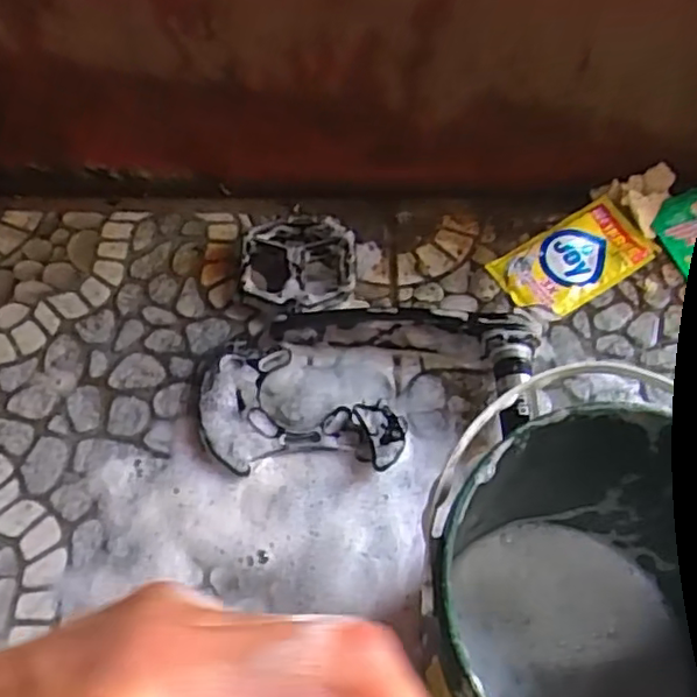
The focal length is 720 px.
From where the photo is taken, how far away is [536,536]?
0.485 meters

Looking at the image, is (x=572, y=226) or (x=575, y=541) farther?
(x=572, y=226)

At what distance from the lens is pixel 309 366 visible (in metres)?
0.588

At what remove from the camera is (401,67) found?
1.870ft

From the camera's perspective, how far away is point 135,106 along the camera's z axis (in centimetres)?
61.0

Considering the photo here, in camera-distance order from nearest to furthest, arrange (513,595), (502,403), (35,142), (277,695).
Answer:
(277,695), (502,403), (513,595), (35,142)

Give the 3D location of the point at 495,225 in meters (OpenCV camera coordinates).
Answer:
(0.135, -0.113, 0.663)

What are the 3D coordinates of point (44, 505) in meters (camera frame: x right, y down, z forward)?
(-0.221, 0.114, 0.526)

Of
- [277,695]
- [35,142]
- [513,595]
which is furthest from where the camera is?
[35,142]

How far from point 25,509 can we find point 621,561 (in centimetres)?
41.9

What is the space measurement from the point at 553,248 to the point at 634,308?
85mm

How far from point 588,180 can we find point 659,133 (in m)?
0.071

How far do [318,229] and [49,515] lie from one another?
320 millimetres

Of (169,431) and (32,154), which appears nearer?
(169,431)

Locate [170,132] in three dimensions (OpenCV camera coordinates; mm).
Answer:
(-157, -191, 637)

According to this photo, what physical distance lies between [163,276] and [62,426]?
15.6cm

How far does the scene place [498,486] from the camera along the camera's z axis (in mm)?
441

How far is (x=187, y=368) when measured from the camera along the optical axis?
1.929 feet

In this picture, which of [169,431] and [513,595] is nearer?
[513,595]

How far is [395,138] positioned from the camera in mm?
643

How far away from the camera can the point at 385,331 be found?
22.67 inches

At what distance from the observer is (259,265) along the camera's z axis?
640 mm

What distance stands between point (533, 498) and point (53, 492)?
343 millimetres
